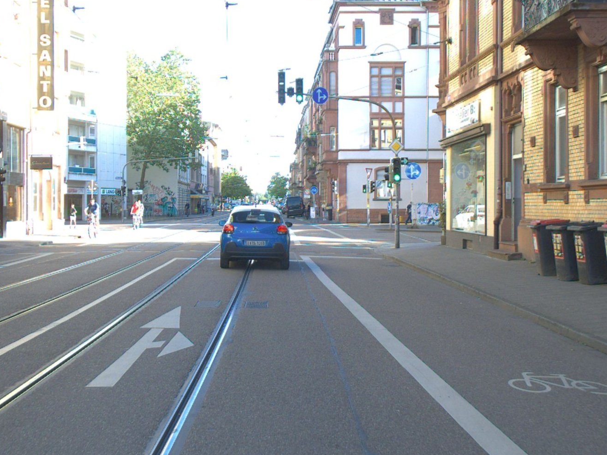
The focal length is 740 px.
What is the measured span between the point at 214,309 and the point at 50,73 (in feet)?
91.9

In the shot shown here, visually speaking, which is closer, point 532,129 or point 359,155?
point 532,129

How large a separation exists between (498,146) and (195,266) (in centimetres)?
874

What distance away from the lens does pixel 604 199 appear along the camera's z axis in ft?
47.2

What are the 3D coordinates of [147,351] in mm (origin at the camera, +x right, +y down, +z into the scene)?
(-1642, 1244, 7806)

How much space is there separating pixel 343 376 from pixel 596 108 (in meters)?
10.4

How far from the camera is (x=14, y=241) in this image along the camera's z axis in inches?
1162

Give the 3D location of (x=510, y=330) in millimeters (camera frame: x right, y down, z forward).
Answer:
(2586, 1224, 9471)

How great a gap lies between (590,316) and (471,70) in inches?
557

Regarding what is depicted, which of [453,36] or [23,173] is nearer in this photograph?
[453,36]

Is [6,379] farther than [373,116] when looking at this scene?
No

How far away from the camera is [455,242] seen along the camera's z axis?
81.8ft

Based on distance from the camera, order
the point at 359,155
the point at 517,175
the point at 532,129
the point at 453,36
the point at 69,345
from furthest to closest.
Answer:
the point at 359,155 > the point at 453,36 > the point at 517,175 > the point at 532,129 > the point at 69,345

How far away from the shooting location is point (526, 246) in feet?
60.7

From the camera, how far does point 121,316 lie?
10.3 m

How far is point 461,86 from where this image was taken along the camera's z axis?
23.7 meters

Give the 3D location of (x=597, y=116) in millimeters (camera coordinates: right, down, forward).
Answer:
(5777, -2086, 14893)

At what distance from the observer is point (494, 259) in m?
18.3

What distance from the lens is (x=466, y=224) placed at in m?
23.7

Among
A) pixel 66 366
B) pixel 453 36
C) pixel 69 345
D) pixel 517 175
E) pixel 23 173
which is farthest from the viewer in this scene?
pixel 23 173

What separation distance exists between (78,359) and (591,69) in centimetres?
1175

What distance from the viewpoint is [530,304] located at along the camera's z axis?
11431mm

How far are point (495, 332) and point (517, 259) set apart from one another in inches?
350
